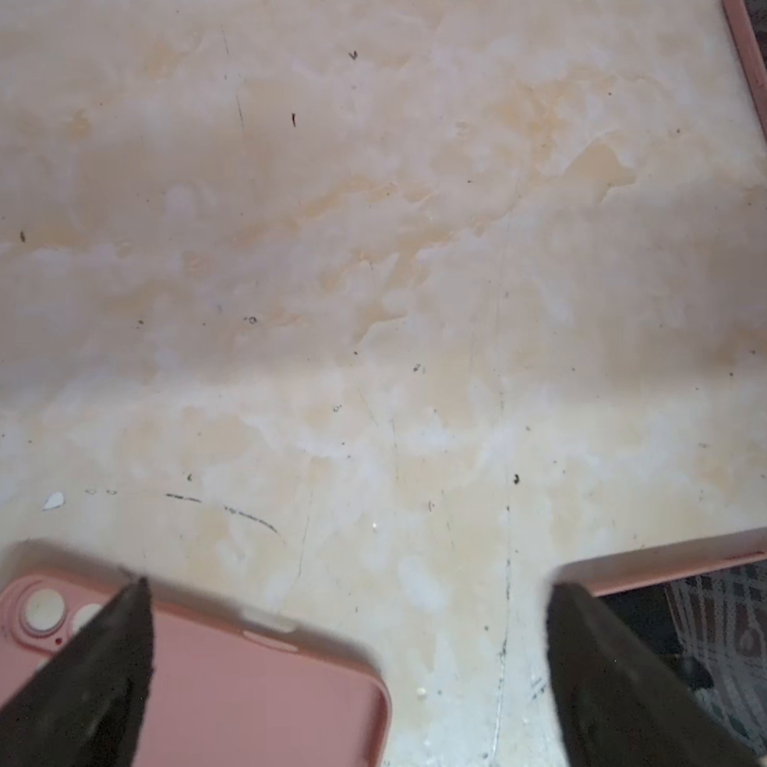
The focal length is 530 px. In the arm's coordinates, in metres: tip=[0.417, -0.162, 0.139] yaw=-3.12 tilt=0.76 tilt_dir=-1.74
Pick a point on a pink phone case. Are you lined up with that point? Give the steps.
Pink phone case: at (645, 574)
Spot straight below the gripper: (292, 539)
Gap right in the image ≈ 0.161 m
Gap up in the image ≈ -0.018 m
Image right, in the arm's axes = (cos(yaw), sin(yaw)) = (cos(-3.12), sin(-3.12)) = (-1.000, -0.022)
Image up, in the arm's axes = (-sin(yaw), cos(yaw)) = (0.022, -1.000)
Move = gap right × image right + gap up × image up = 0.161 × (-1.000, -0.022) + (-0.018) × (0.022, -1.000) = (-0.161, 0.014) m
Target = tip + move = (0.417, -0.162) + (-0.161, 0.014) = (0.256, -0.148) m
Length of the move = √((-0.161)² + 0.014²) = 0.162 m
Lined up (within 0.02 m)? 0.162 ≥ 0.02, so no
